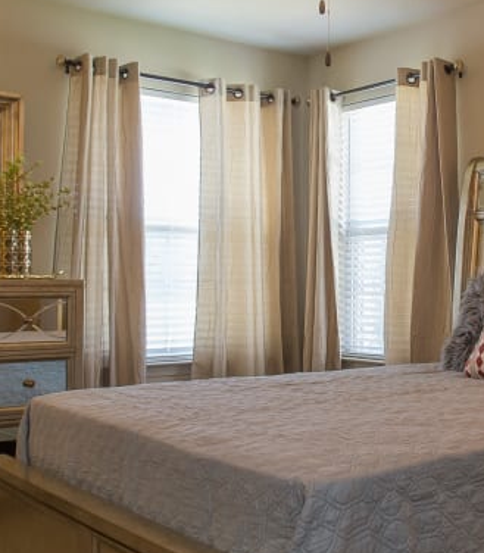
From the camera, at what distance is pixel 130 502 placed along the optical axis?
2321 mm

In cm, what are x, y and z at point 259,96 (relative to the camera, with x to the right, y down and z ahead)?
(11, -110, 542)

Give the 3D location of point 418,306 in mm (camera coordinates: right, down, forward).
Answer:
(934, 160, 4639)

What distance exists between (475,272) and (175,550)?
2.83 meters

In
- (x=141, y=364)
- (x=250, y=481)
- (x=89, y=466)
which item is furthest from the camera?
(x=141, y=364)

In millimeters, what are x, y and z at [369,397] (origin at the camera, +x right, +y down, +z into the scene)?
(419, 395, 2888)

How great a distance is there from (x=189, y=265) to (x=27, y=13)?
163 cm

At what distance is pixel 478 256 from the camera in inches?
173

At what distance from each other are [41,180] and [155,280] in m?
0.86

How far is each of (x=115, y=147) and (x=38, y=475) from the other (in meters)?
2.43

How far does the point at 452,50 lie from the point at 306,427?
3.13m

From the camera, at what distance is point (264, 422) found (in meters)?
2.41

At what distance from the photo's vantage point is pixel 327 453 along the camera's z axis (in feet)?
6.53

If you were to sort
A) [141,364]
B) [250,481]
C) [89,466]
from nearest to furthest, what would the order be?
[250,481]
[89,466]
[141,364]

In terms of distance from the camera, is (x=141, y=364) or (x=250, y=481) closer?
(x=250, y=481)

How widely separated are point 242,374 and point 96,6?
2.19 m

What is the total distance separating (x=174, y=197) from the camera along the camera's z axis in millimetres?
5257

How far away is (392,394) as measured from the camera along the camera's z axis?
296 cm

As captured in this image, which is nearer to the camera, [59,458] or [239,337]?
[59,458]

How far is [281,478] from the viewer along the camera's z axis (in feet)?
6.00

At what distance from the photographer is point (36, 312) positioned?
4.23 metres

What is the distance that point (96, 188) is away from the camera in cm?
478
